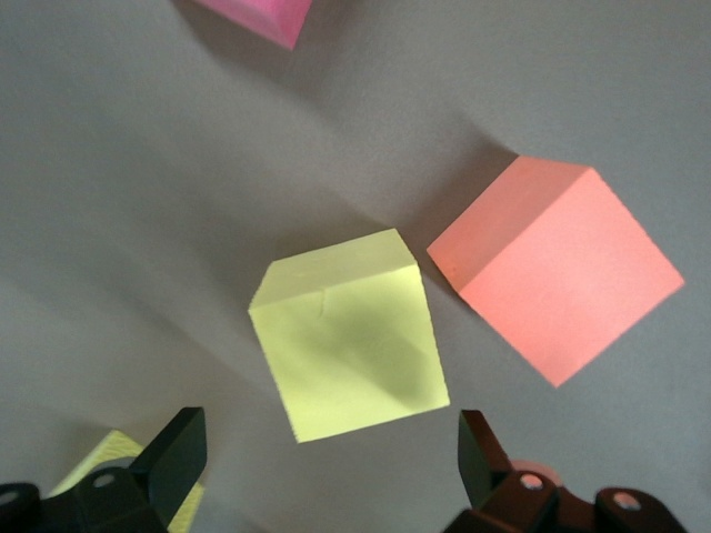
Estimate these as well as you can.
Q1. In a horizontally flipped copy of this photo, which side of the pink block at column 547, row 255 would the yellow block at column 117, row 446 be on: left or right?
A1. Right.

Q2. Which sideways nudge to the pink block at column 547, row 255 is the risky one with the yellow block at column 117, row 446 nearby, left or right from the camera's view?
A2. Left.

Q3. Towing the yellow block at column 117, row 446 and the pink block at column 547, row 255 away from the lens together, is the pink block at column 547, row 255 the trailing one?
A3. Yes.

